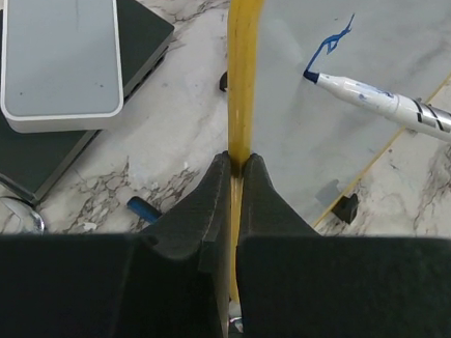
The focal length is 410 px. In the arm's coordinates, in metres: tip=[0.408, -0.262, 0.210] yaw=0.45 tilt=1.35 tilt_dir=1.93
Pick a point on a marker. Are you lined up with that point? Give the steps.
Marker: pixel (404, 111)
Spot straight below the gripper: (241, 165)
Gap right in the image ≈ 0.048 m
Gap up in the image ≈ 0.014 m
Image right, in the arm's axes = (cos(yaw), sin(yaw)) = (cos(0.45), sin(0.45)) = (0.900, 0.435)
Image up, in the arm's axes = (-sin(yaw), cos(yaw)) = (-0.435, 0.900)
Move = gap right × image right + gap up × image up = 0.048 × (0.900, 0.435) + 0.014 × (-0.435, 0.900) = (0.037, 0.033) m
New position = tip + move = (0.408, -0.262) + (0.037, 0.033) = (0.445, -0.229) m
Length of the move = √(0.037² + 0.033²) = 0.050 m
Lined up (within 0.02 m)? 0.050 ≥ 0.02, so no
